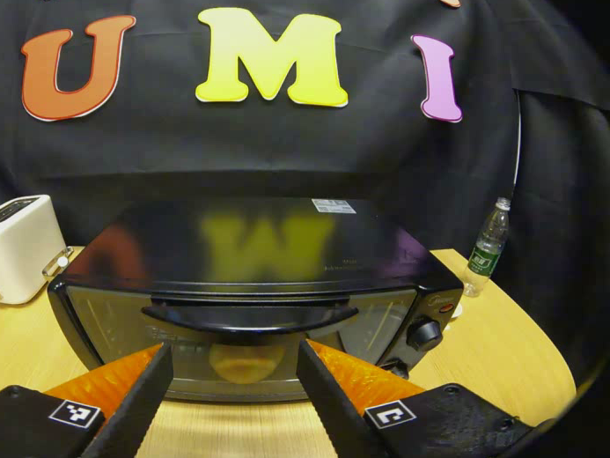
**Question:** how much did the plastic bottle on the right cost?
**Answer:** i can't tell the bottle's price from a photo.

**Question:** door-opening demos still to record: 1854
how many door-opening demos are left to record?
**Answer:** 1854 demos

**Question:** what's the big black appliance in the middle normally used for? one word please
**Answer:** baking

**Question:** Let me know the depth of the white toaster seen at x=13, y=248. Roughly is fine.
**Answer:** 239 mm

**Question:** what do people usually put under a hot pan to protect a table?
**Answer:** a trivet

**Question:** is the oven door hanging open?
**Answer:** no, the oven door is shut.

